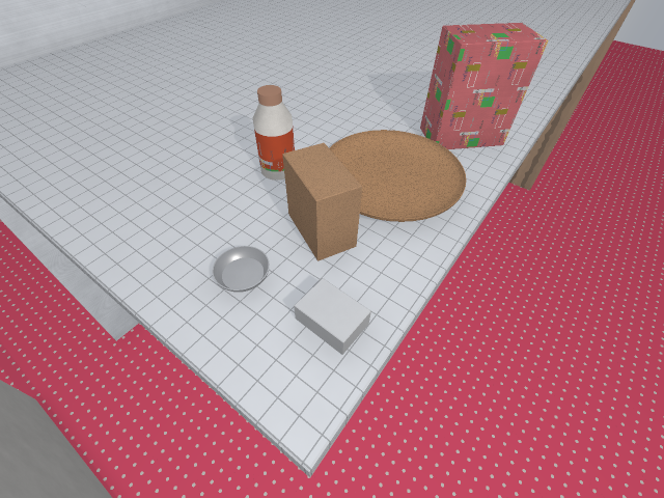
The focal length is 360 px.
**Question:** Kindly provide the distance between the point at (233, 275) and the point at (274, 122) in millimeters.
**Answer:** 201

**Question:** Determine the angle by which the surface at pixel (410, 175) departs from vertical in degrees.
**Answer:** 90

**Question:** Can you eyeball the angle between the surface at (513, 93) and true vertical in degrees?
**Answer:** 0

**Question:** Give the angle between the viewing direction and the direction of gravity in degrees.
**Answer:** 41

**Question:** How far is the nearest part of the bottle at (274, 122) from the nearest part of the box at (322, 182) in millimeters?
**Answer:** 72

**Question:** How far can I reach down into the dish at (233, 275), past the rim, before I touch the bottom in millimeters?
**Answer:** 12

